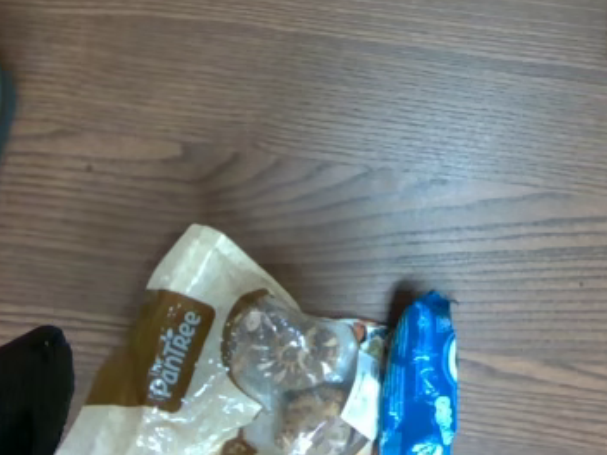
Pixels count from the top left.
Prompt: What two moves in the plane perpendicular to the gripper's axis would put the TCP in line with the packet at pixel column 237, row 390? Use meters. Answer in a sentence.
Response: The in-plane displacement from the gripper axis to the packet at pixel column 237, row 390 amounts to 0.077 m left and 0.209 m down.

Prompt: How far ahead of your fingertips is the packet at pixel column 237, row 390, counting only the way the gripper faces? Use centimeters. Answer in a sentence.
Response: For the fingertips to be even with the packet at pixel column 237, row 390, the arm must advance 17.9 cm.

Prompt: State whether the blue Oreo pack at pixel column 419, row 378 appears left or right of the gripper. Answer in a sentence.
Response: The blue Oreo pack at pixel column 419, row 378 is positioned to the gripper's right.

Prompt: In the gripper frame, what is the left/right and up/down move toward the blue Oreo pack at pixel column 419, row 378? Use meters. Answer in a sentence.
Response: The alignment correction needed for the blue Oreo pack at pixel column 419, row 378 in the end effector's frame is 0.038 m right and 0.204 m down.

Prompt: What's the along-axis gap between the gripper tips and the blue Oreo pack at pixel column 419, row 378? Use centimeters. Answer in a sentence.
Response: Along the gripper's pointing direction, the blue Oreo pack at pixel column 419, row 378 lies ahead of the fingertips by 18.4 cm.

